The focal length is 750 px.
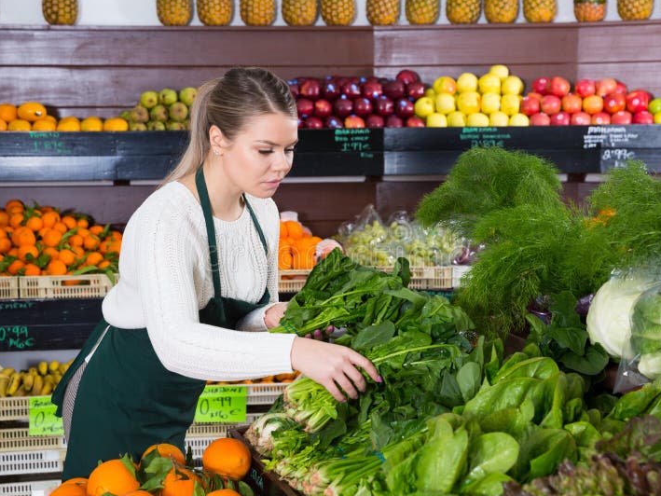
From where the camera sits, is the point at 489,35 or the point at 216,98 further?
the point at 489,35

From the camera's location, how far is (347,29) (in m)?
4.15

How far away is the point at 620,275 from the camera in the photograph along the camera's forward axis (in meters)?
1.33

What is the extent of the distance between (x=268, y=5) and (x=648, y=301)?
10.7ft

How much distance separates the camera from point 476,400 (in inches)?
43.8

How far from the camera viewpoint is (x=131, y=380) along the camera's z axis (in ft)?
6.54

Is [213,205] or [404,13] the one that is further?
[404,13]

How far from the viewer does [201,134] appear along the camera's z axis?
1994mm

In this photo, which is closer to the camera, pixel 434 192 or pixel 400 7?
pixel 434 192

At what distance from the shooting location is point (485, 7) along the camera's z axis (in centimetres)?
422

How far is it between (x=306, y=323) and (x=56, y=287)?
2.01 m

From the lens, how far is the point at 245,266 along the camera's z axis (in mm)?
2035

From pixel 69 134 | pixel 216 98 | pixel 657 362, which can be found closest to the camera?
pixel 657 362

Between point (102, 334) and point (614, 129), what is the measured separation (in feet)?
9.25

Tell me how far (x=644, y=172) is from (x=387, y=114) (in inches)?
101

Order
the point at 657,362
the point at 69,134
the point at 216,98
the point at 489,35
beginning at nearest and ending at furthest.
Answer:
the point at 657,362
the point at 216,98
the point at 69,134
the point at 489,35

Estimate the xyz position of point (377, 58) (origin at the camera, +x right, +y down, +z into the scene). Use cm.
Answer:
(27, -108, 428)

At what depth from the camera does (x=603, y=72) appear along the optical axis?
171 inches

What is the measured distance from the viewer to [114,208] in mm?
4127

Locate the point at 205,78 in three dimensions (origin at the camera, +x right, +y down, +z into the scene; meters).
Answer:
(-0.70, -0.94, 4.21)

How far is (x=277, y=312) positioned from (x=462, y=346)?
0.73m

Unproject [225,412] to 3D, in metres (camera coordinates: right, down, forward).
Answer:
(-0.43, 0.67, 3.06)

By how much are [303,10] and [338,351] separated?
3.06 metres
